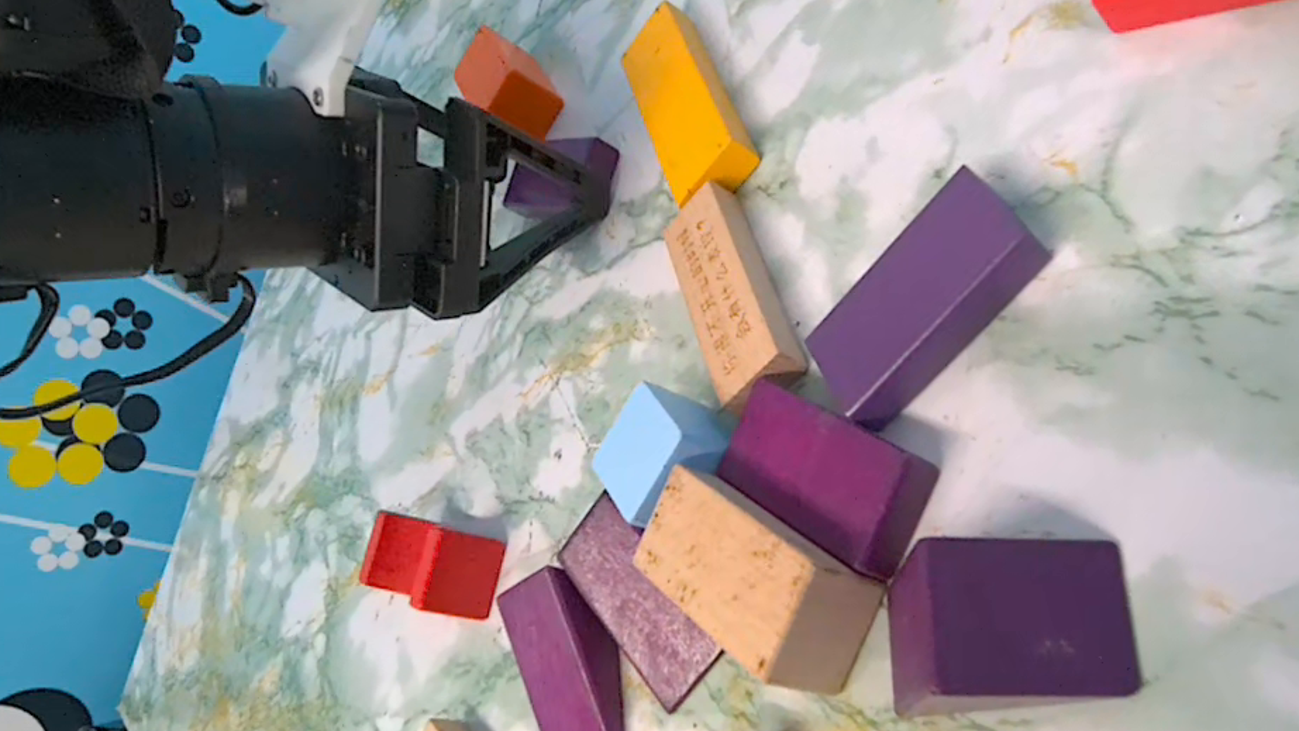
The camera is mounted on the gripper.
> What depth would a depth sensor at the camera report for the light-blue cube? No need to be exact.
26 cm
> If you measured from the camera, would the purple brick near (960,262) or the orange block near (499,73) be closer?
the purple brick
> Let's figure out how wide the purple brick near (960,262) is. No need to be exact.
3 cm
